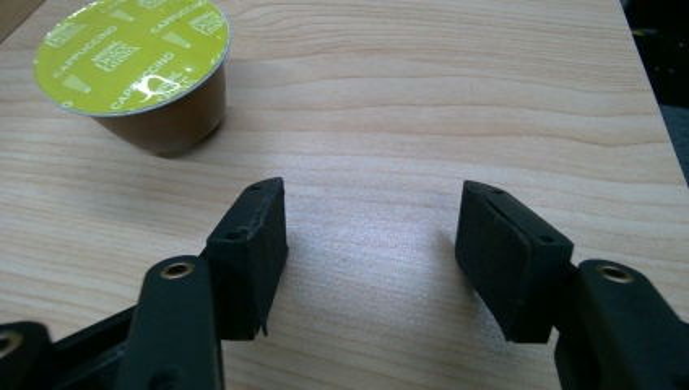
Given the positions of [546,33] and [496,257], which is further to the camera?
[546,33]

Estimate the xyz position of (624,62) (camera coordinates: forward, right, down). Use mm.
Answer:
(150, 121, -57)

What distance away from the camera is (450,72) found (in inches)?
5.77

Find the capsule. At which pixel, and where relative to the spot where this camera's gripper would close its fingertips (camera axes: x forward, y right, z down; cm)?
[134, 56], offset (-1.6, -6.7, -4.5)

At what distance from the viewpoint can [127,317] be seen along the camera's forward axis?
64 mm

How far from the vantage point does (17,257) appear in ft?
0.347

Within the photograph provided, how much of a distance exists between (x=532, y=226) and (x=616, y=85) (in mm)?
120

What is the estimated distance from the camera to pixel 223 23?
0.347ft

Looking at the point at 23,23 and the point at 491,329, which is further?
the point at 23,23

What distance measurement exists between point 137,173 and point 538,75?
16.0 cm

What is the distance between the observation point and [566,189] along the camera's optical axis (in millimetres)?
119

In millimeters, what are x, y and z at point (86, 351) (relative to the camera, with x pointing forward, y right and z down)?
(60, -44, 27)

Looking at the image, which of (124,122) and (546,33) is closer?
(124,122)

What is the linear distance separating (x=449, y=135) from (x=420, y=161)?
0.055ft

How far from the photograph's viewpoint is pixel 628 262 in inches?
4.21

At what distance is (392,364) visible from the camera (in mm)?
92

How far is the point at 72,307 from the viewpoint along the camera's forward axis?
0.099 meters

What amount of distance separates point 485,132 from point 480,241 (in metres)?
0.065
